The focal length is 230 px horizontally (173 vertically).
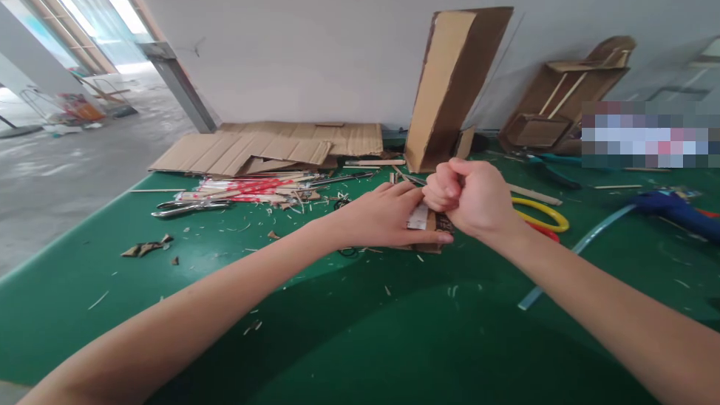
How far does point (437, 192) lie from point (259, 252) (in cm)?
19.4

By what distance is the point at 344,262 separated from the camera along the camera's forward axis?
308 millimetres

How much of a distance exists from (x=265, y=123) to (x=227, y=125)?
0.11 metres

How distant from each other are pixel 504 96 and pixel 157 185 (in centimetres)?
75.9

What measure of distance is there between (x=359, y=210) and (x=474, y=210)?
4.31 inches

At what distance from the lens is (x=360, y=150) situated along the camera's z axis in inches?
17.71

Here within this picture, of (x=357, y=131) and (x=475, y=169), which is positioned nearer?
(x=475, y=169)

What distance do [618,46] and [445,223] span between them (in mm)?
436

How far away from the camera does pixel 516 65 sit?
1.386ft

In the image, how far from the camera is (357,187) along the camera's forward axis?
1.392 feet

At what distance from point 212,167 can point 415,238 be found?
1.397 ft

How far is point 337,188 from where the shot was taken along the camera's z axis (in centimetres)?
42.2

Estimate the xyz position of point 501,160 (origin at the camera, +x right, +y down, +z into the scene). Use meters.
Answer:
(0.283, -0.115, 0.488)

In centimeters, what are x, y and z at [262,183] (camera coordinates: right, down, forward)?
(-18.7, -4.8, 42.6)

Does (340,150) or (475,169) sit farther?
(340,150)

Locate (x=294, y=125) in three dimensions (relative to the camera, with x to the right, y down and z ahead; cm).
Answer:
(-16.8, -26.1, 55.6)

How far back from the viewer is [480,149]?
513 millimetres

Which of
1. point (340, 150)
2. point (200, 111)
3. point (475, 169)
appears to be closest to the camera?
point (475, 169)

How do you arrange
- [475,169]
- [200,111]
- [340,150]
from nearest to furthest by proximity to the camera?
[475,169]
[340,150]
[200,111]

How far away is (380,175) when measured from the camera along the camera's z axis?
45.2 centimetres

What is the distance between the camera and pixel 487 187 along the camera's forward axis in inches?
8.26

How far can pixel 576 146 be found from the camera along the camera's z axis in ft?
1.60

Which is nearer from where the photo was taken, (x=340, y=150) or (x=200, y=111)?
(x=340, y=150)
